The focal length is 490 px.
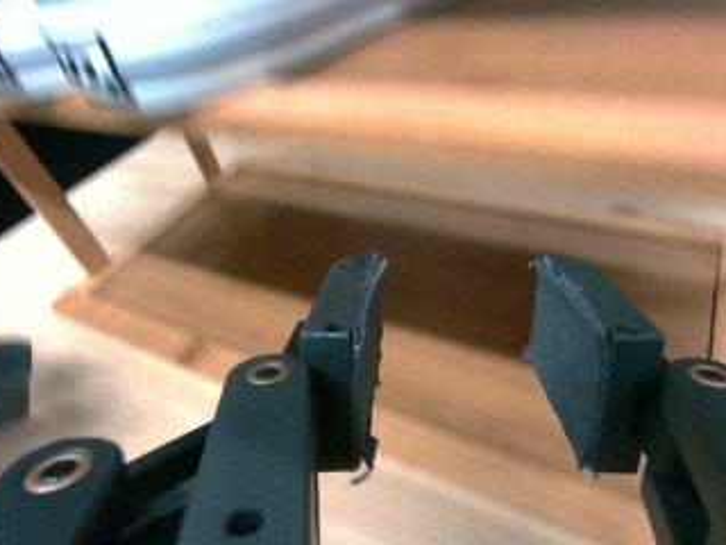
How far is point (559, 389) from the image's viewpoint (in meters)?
0.090

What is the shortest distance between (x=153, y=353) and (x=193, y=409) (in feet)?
0.213

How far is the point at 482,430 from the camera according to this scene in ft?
0.856

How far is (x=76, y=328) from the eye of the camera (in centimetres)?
40.6

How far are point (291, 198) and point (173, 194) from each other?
145 mm

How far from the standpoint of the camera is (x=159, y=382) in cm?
34.4

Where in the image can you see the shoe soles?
(144,46)

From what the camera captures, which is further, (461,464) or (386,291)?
(386,291)

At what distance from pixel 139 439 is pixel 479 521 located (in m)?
0.209

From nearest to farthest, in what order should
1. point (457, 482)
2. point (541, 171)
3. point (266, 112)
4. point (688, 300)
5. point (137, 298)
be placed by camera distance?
1. point (541, 171)
2. point (266, 112)
3. point (457, 482)
4. point (688, 300)
5. point (137, 298)

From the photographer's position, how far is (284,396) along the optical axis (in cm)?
6.7

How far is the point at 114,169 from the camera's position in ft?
2.029

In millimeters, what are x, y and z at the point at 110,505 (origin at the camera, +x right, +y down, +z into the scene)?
(-26, 25, 55)

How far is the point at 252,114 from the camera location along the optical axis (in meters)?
0.160

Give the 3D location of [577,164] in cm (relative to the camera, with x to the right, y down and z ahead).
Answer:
(4.8, -2.4, 10.6)

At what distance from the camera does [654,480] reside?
0.065m

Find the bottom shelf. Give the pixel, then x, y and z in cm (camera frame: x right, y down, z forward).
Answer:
[429,260], at (5.2, -1.0, 37.1)

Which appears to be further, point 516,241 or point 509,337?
point 516,241
